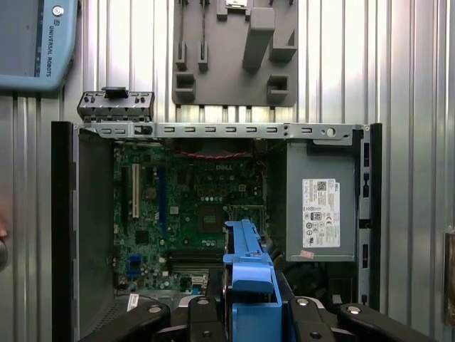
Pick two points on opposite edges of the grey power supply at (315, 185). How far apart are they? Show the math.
Real size ≈ 12.9 cm
Edge pixels: (315, 145), (315, 260)
Apparent size = 260 − 145 = 115 px
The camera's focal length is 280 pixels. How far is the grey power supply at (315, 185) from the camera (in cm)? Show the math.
Distance from the camera = focal length × real size ÷ apparent size = 280 × 12.9 ÷ 115 = 31.4 cm
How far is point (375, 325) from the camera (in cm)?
9.5
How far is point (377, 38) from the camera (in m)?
0.48
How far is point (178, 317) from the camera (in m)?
0.10
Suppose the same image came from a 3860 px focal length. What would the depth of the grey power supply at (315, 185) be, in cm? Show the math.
Distance from the camera = focal length × real size ÷ apparent size = 3860 × 12.9 ÷ 115 = 433.0 cm
